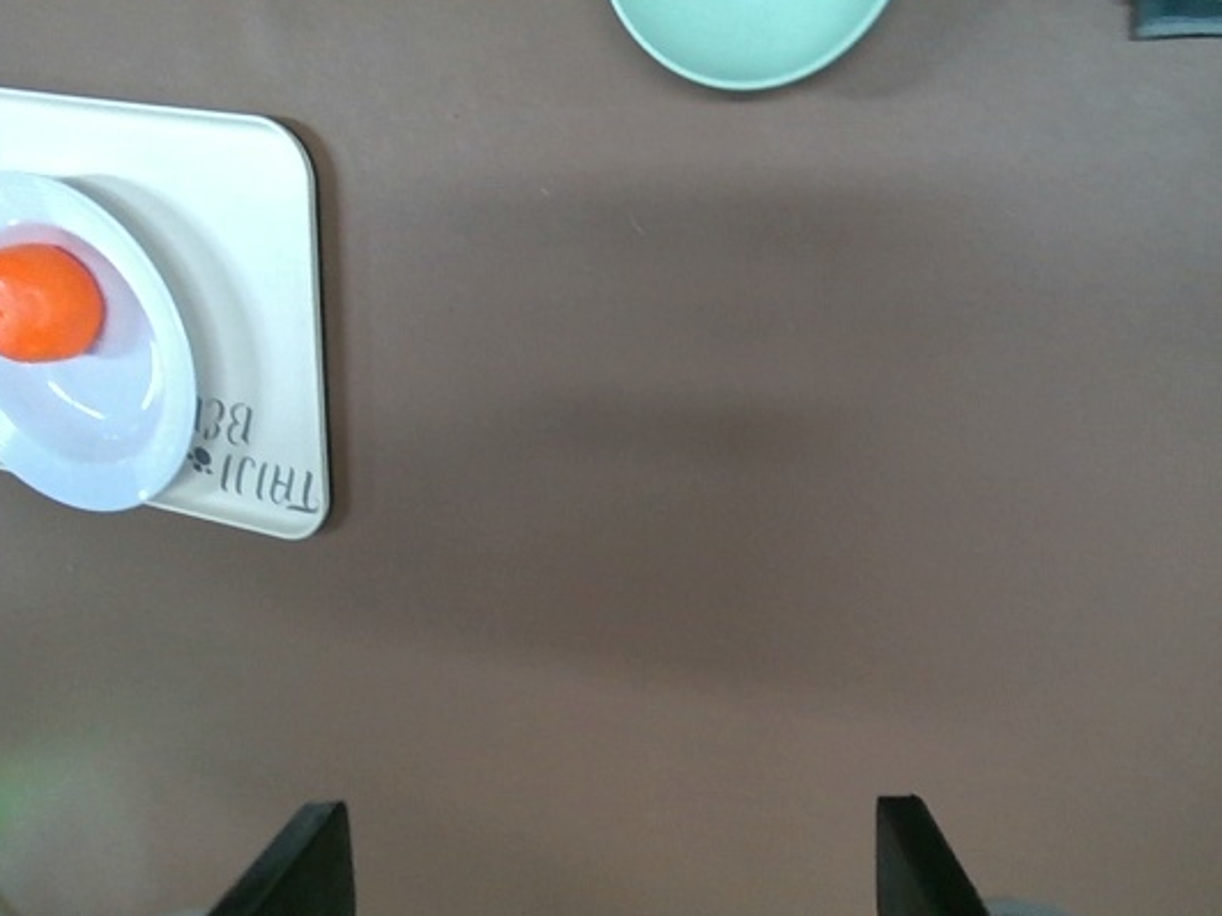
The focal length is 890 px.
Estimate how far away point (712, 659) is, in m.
0.544
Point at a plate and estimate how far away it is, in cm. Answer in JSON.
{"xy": [95, 426], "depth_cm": 63.0}
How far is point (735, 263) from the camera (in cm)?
46.0
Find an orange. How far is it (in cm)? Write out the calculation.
Location: (33, 300)
Edge pixels: (32, 245), (32, 360)
Apparent span = 360 - 245 = 115 px
Actual span ≈ 7.1 cm
Distance from the camera = focal length * actual span / apparent span = 890 * 7.1 / 115 = 54.9 cm
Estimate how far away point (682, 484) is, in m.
0.511
